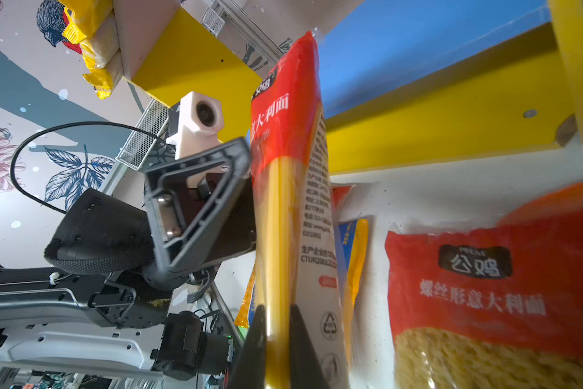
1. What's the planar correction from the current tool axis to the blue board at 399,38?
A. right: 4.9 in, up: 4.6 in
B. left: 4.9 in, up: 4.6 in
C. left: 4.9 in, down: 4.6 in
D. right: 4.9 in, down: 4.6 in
A.
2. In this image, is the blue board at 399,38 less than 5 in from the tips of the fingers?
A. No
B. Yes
A.
